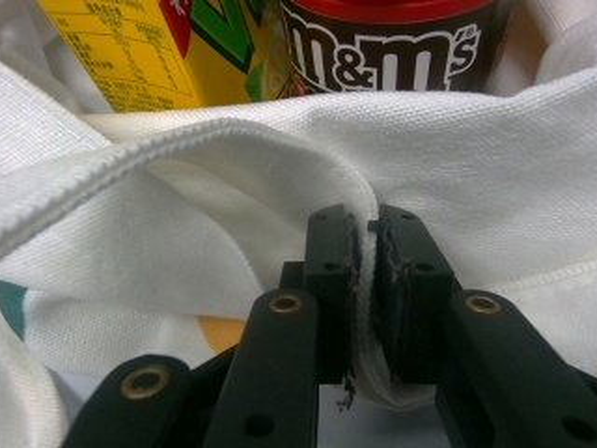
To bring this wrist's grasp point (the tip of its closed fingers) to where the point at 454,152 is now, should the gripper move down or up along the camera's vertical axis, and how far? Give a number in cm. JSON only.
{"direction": "up", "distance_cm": 2.3}

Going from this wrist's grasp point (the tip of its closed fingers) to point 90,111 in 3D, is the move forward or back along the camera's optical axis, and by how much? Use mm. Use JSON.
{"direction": "forward", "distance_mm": 70}

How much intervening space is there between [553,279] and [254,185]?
0.08 m

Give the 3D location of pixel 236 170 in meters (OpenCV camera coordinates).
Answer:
(-0.013, -0.011, 0.086)

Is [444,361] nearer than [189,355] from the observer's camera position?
Yes

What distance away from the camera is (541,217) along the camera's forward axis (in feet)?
0.34

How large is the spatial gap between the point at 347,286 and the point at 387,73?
0.184ft

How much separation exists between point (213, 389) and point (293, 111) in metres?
0.05

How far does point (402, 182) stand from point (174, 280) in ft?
0.20

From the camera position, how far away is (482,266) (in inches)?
3.83

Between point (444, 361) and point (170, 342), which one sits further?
point (170, 342)

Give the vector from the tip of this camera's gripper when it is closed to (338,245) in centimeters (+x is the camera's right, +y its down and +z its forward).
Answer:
(-0.7, -0.2, -3.3)

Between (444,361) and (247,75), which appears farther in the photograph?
(247,75)

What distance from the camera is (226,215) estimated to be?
0.332 feet

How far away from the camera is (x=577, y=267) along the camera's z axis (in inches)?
4.01

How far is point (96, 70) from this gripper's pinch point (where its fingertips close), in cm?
9.1

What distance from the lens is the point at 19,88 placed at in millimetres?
81

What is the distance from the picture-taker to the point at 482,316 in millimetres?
62

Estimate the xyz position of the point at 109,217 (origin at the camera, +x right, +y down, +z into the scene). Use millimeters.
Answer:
(-37, -1, 81)

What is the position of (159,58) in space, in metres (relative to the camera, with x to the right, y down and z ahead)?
(-0.035, -0.042, 0.105)

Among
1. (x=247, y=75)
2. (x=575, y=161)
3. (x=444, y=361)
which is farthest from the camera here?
(x=247, y=75)

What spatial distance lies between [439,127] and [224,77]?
0.208 feet

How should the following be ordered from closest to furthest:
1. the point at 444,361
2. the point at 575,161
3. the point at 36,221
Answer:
the point at 36,221, the point at 444,361, the point at 575,161

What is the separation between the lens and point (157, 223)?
0.09 meters

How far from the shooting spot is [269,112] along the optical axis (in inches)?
3.22

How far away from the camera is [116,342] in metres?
0.10

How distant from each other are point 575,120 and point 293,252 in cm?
7.1
